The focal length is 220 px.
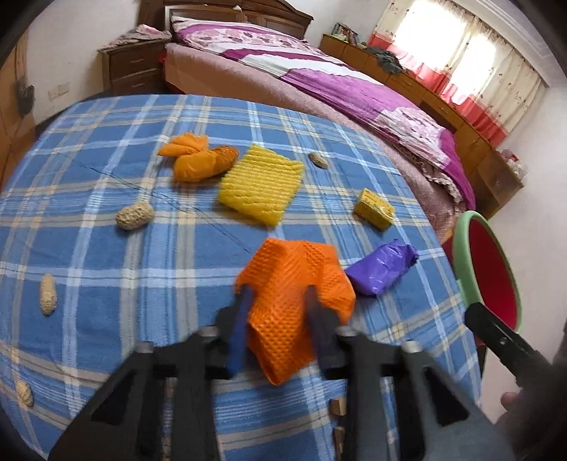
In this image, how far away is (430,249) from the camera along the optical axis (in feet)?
0.737

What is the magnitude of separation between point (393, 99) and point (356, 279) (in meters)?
1.523

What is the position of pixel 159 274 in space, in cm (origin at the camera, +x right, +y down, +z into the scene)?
(-7.6, 2.5, 12.0)

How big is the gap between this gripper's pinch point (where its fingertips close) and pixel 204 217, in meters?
0.077

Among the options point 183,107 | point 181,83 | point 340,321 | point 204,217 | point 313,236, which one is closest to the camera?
point 340,321

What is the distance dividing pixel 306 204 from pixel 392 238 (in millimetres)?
101

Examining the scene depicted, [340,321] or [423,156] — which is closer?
[340,321]

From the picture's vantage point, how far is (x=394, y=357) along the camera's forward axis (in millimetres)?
63

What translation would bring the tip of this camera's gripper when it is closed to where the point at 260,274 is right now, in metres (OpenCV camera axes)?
(-0.011, -0.013, -0.015)

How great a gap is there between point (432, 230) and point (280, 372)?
27.6 cm

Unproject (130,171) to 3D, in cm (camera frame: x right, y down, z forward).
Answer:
(-13.4, -5.7, 15.5)

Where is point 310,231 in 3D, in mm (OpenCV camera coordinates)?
(24, -3, 179)

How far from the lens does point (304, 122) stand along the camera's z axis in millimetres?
301

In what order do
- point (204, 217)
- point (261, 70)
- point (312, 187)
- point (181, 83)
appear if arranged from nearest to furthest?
point (204, 217)
point (312, 187)
point (261, 70)
point (181, 83)

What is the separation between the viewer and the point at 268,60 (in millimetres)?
791

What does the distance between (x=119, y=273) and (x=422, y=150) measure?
0.801m

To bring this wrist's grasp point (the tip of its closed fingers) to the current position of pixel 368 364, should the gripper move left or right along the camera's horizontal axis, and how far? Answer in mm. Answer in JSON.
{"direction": "right", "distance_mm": 29}

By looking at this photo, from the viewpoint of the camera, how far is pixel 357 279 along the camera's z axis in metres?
0.146

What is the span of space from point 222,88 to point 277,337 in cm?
108.4

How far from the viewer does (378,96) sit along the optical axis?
961 mm

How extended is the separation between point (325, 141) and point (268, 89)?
2.054ft

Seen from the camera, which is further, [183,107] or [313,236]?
[183,107]

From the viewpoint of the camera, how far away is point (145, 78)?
0.970 meters

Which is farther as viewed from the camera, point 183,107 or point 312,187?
point 183,107

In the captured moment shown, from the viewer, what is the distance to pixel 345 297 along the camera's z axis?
115mm

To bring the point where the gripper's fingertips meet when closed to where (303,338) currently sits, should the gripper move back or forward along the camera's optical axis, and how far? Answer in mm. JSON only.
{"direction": "back", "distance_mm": 33}

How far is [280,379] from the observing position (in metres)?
0.092
